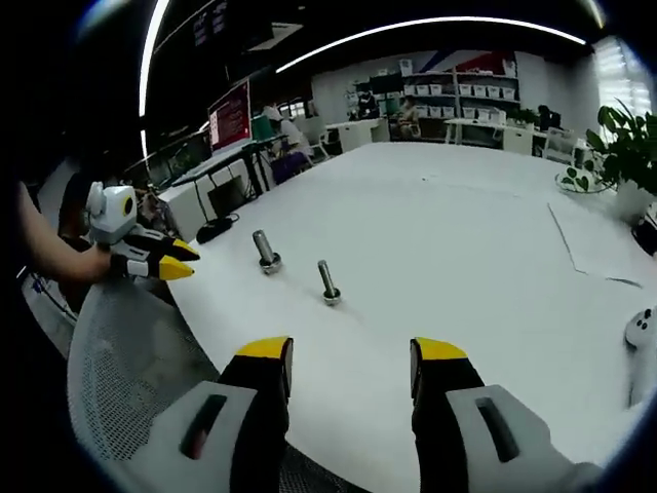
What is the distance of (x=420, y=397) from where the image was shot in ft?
0.202

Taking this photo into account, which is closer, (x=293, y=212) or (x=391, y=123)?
(x=293, y=212)

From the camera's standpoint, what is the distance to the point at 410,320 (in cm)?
21.1

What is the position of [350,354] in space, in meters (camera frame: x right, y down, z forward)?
(0.009, 0.107, 0.194)

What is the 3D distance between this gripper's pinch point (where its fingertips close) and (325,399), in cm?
9.1

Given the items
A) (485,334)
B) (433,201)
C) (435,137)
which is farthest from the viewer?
(435,137)

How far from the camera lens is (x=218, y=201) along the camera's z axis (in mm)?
1917

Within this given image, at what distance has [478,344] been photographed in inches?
6.52

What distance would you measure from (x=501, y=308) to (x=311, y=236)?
32.3 centimetres

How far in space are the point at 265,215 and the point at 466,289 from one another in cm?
48.0

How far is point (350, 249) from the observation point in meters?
0.339

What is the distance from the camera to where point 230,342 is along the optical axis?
225 mm

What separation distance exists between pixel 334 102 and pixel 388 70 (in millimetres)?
1679

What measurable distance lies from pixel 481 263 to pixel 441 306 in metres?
0.098

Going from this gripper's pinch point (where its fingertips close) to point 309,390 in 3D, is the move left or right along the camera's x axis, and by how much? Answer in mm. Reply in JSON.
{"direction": "left", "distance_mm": 41}

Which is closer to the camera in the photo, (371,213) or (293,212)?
(371,213)

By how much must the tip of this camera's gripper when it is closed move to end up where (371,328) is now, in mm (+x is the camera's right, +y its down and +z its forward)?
(20, 31, 88)

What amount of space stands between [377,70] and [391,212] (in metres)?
5.588

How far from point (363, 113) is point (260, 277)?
16.450 feet

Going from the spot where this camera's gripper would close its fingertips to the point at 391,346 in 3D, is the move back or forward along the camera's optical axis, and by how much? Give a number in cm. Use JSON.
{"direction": "forward", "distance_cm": 6.4}

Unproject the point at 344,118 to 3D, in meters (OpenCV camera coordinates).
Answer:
(0.080, -3.321, 4.983)

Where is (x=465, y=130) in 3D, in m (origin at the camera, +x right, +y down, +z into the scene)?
(2.671, -2.468, 3.630)

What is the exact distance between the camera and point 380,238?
34.6 cm

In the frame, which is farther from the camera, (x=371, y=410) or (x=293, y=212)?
(x=293, y=212)

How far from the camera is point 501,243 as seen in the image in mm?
271

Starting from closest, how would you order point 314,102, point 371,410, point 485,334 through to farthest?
point 371,410 < point 485,334 < point 314,102

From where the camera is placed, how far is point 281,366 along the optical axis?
0.256 ft
